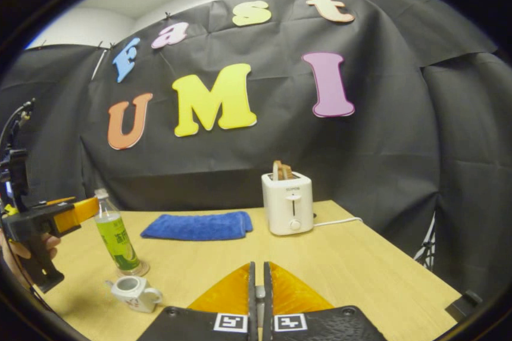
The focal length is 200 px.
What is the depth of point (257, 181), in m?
0.698
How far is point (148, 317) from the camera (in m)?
0.204
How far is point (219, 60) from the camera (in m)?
0.611
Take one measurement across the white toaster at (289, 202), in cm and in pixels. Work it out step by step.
Real size ~ 12.3 cm
Opposite edges: (264, 205), (312, 201)
Size in the image = sqrt((312 - 264)**2 + (205 - 201)**2) = 48 px
